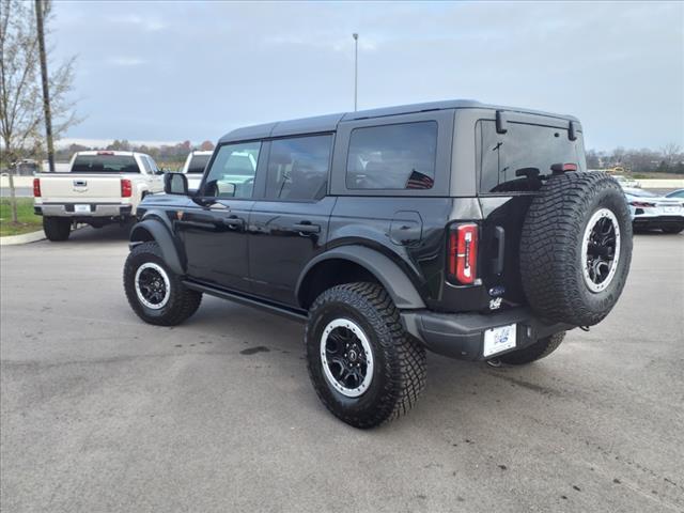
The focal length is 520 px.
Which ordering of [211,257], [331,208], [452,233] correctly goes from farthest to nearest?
[211,257] → [331,208] → [452,233]

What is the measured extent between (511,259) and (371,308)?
0.85 m

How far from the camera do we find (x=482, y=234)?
2.81 metres

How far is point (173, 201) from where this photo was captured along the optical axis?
16.6ft

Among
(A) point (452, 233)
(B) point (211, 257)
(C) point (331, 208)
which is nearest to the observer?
(A) point (452, 233)

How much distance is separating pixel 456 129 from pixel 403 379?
4.68 ft

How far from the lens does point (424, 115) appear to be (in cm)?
301

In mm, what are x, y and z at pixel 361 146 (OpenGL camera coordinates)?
(129, 712, -3383)

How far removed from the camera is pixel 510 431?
318 cm

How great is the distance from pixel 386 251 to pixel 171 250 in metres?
2.68

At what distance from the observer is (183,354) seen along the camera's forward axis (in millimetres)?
4512

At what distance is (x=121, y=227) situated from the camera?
47.8 ft

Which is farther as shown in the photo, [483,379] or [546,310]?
[483,379]

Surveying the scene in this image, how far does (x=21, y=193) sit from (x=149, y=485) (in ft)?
107

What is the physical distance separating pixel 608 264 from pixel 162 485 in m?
2.79

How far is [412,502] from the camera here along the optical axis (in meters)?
2.51

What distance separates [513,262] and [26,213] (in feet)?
54.6

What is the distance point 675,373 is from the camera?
13.3ft

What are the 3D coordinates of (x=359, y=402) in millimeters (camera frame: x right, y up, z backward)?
(107, -883, -3148)

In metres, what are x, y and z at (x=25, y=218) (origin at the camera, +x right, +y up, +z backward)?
(-8.79, 1.05, -14.44)

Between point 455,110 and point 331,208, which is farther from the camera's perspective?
point 331,208

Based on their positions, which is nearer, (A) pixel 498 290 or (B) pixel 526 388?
(A) pixel 498 290

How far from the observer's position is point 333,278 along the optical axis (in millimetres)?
3676
